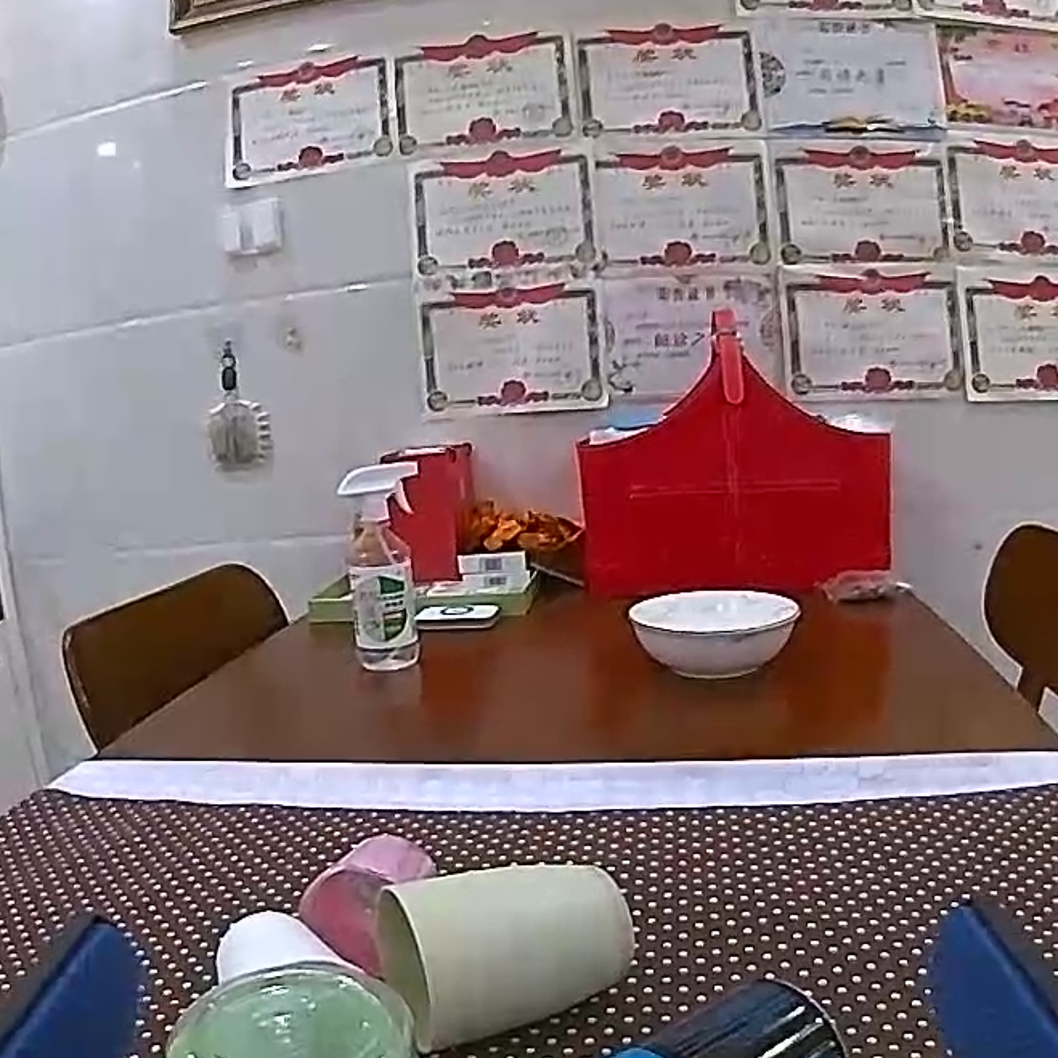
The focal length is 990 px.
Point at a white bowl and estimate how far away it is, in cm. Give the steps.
Pixel: (753, 618)
Edge pixels: (636, 634), (790, 634)
Span in the image = 790 - 636 = 154 px
True span ≈ 14.8 cm
Depth = focal length · true span / span in the image = 990 · 14.8 / 154 = 95.1 cm
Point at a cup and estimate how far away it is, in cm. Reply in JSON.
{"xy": [487, 951], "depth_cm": 41.0}
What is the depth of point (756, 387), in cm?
121.3
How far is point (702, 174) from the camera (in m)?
1.35
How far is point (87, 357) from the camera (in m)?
1.55
